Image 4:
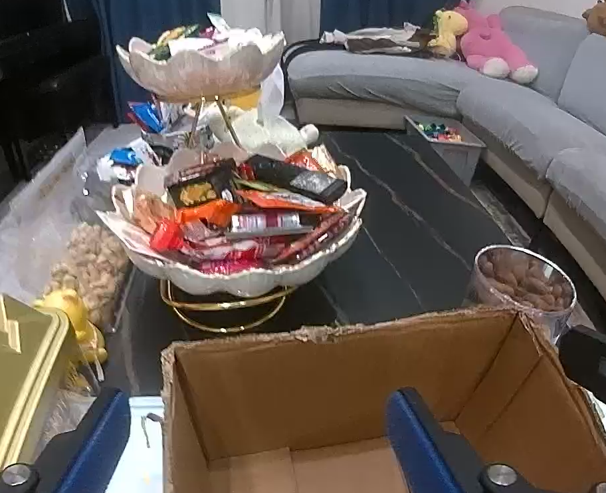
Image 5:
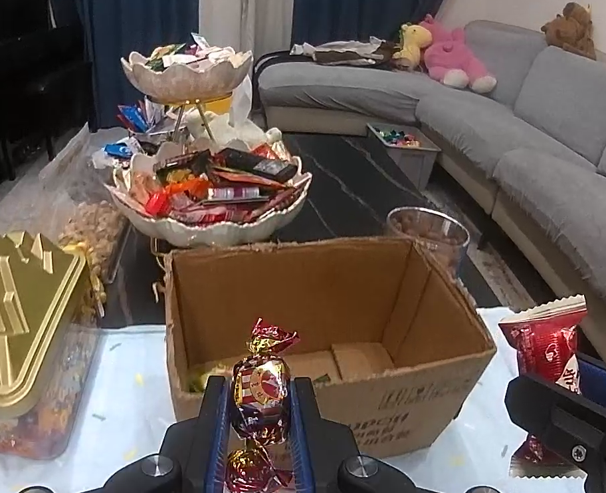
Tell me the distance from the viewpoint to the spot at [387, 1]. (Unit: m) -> Approx. 2.319 meters.
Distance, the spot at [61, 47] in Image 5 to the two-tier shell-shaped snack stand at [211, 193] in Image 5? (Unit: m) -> Approx. 2.063 meters.
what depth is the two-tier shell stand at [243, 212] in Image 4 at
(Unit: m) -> Approx. 0.390 meters.
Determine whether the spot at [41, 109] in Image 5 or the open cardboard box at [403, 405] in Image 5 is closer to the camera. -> The open cardboard box at [403, 405] in Image 5.
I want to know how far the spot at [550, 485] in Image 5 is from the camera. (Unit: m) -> Approx. 0.314 meters.
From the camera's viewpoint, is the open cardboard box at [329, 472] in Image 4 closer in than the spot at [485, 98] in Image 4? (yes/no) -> Yes.
